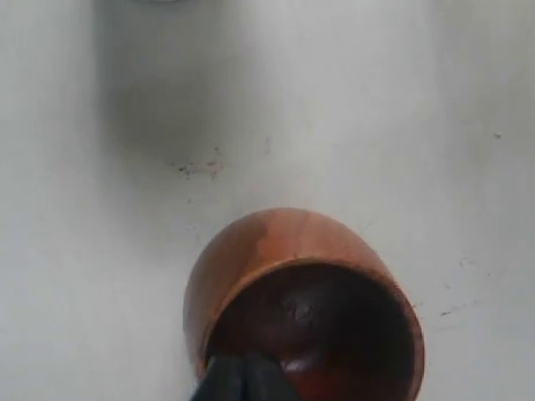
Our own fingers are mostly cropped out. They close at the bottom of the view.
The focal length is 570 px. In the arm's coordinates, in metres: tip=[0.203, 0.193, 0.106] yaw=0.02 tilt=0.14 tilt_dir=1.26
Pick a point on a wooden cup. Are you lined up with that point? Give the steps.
Wooden cup: at (287, 286)
Where the gripper would land: (229, 259)
Gap right in the picture: about 0.023 m
Gap up in the picture: about -0.007 m
Picture right, in the arm's axes = (cos(yaw), sin(yaw)) = (cos(0.02), sin(0.02)) = (1.000, 0.020)
Picture up, in the arm's axes = (-sin(yaw), cos(yaw)) = (-0.020, 1.000)
Move = gap right * picture right + gap up * picture up = 0.023 * (1.000, 0.020) + (-0.007) * (-0.020, 1.000) = (0.023, -0.007) m
New position = tip + move = (0.203, 0.193) + (0.023, -0.007) = (0.226, 0.186) m
Distance to move = sqrt(0.023^2 + (-0.007)^2) = 0.024 m
Lined up (within 0.02 m)? 0.024 >= 0.02, so no
